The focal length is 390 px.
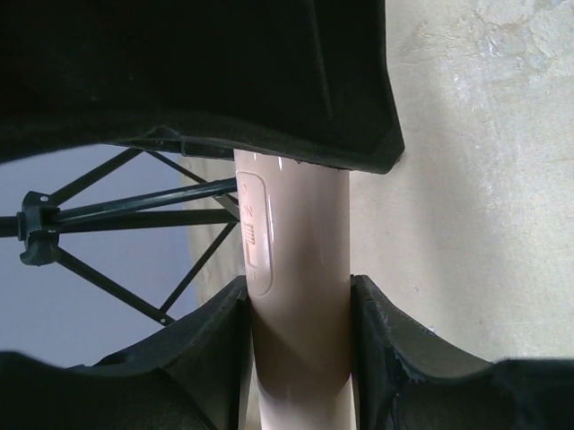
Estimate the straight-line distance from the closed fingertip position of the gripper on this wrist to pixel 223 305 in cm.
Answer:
4.4

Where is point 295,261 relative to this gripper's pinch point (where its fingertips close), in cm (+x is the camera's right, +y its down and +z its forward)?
(-0.5, -1.3, -3.9)

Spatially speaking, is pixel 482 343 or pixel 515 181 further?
pixel 482 343

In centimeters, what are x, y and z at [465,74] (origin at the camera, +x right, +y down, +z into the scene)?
(13.6, -10.7, 28.0)

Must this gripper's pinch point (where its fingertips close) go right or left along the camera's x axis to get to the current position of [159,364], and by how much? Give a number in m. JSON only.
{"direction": "left", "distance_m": 0.030}

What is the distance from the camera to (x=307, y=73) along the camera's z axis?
0.078 metres

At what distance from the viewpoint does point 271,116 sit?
7.0cm

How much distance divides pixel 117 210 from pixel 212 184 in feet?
0.280

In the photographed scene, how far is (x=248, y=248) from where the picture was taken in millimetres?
114

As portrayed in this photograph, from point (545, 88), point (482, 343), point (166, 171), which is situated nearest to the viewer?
point (545, 88)

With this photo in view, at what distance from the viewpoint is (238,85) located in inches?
2.50

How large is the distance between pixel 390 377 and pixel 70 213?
347mm

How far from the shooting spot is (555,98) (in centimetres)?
23.3

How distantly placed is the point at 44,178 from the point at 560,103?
2.239 feet

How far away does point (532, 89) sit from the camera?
0.244 meters

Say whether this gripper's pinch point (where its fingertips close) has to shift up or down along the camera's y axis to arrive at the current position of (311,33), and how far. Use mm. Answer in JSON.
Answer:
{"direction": "up", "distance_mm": 61}

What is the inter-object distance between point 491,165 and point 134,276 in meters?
0.593

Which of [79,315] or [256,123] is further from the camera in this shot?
[79,315]

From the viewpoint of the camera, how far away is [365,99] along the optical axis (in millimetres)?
92

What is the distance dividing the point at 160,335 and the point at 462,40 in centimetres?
29.8

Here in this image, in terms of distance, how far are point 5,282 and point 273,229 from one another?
621mm

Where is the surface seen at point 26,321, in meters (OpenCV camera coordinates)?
(-0.370, 0.152, 0.584)

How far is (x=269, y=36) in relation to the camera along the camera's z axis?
2.72 inches

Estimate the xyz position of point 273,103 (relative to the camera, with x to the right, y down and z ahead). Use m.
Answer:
(-0.002, -0.020, 0.071)

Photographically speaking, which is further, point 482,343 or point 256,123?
point 482,343

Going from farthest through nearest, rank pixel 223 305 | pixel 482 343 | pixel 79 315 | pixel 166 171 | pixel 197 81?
pixel 166 171
pixel 79 315
pixel 482 343
pixel 223 305
pixel 197 81

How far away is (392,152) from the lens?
10.5 centimetres
